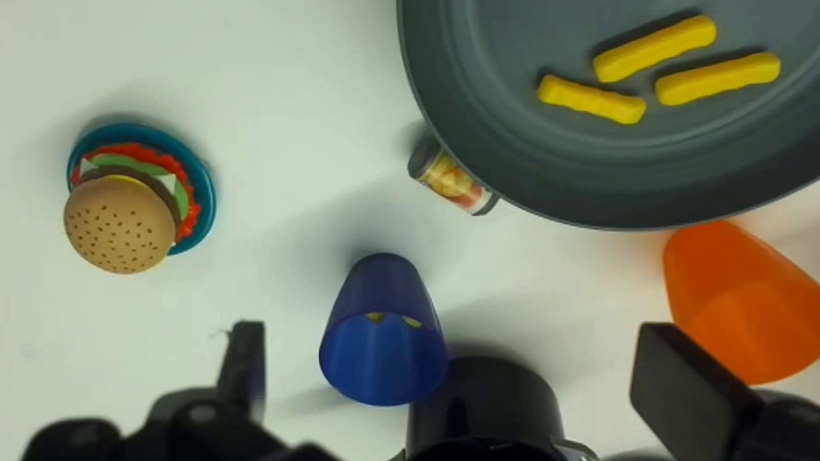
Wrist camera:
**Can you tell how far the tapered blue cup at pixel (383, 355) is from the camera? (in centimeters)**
about 44.3 cm

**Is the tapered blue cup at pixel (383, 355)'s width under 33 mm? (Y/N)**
N

